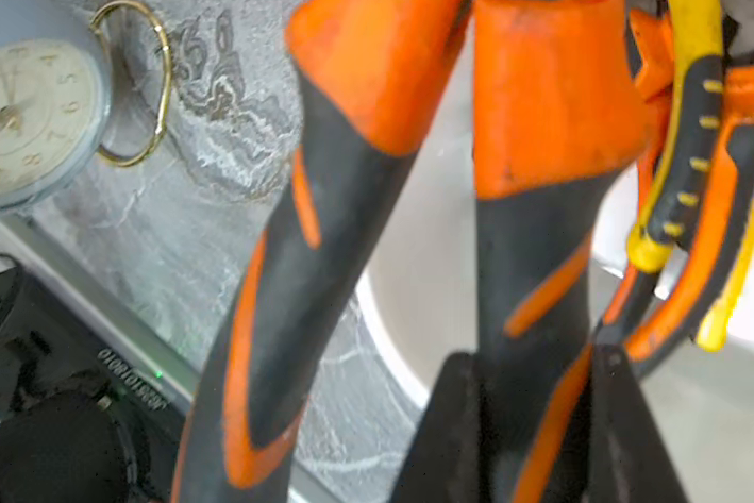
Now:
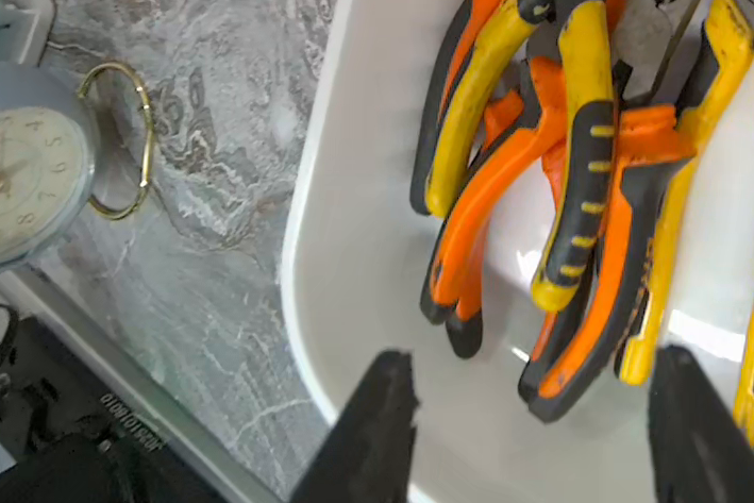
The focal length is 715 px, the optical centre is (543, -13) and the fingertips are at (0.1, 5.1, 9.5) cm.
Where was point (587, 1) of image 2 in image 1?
out of view
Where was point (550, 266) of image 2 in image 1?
[651, 223]
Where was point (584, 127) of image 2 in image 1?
[697, 81]
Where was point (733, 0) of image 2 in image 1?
out of view
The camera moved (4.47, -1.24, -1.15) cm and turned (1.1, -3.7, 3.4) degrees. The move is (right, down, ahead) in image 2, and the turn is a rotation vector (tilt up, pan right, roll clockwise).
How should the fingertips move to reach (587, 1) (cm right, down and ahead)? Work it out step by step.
In image 1: out of view, so can't triangulate
Estimated depth ≈ 20.9 cm
Right of the camera = (x − centre x) × depth / focal length = (587 − 543) × 20.9 / 715 = 1.3 cm
Down from the camera = (y − centre y) × depth / focal length = (1 − (-13)) × 20.9 / 715 = 0.4 cm
From the fingertips = (right, down, depth) − fingertips = (1.3, 0.4, 20.9) − (0.1, 5.1, 9.5) = (1.2, -4.7, 11.4) cm
Is that point where the fingertips would close? no
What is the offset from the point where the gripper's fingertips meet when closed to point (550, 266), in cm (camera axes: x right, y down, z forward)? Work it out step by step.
In image 1: (651, 223)
Lens distortion: small
With the camera's turn undone = (651, 223) rotated by (-1.1, 3.7, -3.4) degrees = (714, 233)
Disparity in x = 714 − 550 = 164 px
Pixels from centre = 714 − 543 = 171 px
Depth = (focal length × move right − pixels from centre × move ahead) / disparity = (715 × 4.47 − 171 × (-1.15)) / 164 = (3196.05 − (-196.65)) / 164 = 3392.7 / 164 = 20.7 cm
Right of the camera ≈ 0.2 cm
Down from the camera ≈ 7.6 cm
From the fingertips = (right, down, depth) − fingertips = (0.2, 7.6, 20.7) − (0.1, 5.1, 9.5) = (0.1, 2.5, 11.2) cm
Is that point where the fingertips would close? no
